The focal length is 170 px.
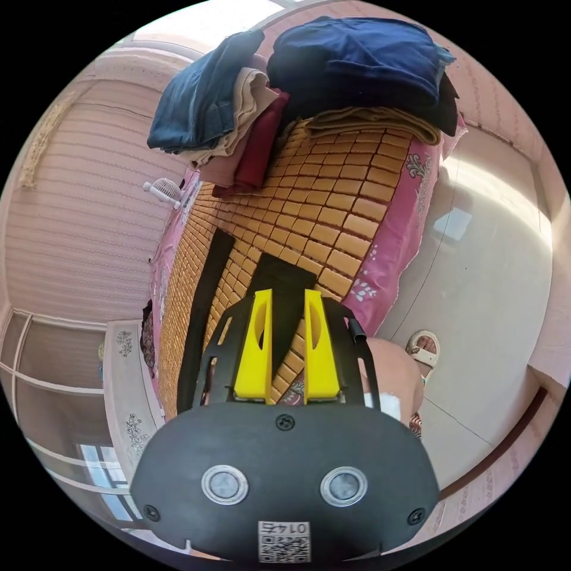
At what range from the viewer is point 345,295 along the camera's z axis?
0.187m

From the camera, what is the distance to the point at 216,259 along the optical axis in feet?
1.269

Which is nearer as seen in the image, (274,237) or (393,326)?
(274,237)

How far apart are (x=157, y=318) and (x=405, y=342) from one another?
1457mm

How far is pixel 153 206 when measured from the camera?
49.77 inches

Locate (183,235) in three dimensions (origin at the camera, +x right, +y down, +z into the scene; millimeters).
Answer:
(-509, -268, 704)

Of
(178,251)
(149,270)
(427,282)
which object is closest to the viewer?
(427,282)

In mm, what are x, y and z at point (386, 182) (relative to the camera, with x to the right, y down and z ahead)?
(123, -132, 158)

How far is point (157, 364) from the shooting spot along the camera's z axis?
3.256 feet

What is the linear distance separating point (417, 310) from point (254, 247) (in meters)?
0.618

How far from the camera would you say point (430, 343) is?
1.485ft

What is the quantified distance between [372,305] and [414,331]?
50.1cm

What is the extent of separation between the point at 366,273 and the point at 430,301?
1.771 ft

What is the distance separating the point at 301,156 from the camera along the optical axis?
0.815 ft

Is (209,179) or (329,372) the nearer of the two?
(329,372)

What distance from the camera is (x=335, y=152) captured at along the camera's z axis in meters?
0.205

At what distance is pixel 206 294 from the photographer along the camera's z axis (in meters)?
0.404

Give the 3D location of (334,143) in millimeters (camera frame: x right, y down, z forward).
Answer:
(79, -245, 207)

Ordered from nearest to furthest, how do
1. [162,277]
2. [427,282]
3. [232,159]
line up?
1. [232,159]
2. [427,282]
3. [162,277]

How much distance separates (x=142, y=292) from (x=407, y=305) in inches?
97.51

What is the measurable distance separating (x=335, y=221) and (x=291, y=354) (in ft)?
0.619

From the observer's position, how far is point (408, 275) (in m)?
0.551

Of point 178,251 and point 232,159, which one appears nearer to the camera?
point 232,159
